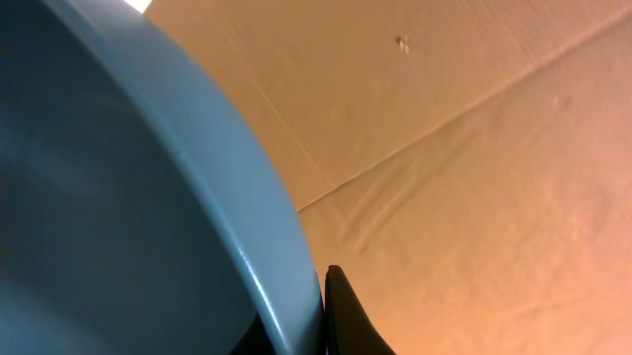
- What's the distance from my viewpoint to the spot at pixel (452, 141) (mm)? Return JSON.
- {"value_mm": 406}
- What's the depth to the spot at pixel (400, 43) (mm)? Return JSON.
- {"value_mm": 389}
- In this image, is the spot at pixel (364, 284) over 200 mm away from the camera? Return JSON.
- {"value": true}
